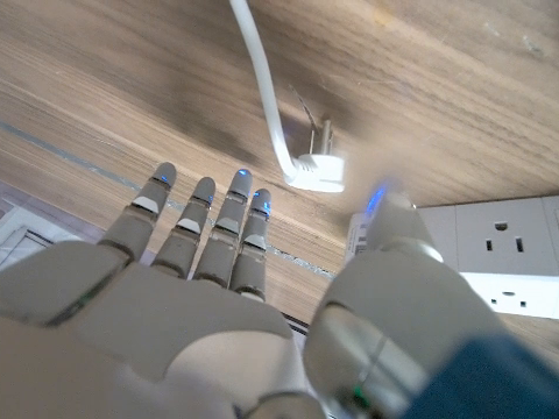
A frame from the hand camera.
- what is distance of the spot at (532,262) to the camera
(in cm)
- 16.1cm from the camera.
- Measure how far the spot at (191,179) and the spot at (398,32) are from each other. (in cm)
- About 20.8cm apart.
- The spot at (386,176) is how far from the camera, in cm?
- Around 19.8cm.
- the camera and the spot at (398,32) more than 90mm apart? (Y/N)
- Y
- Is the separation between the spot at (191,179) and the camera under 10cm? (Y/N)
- N
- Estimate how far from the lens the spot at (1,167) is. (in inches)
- 16.1in from the camera.
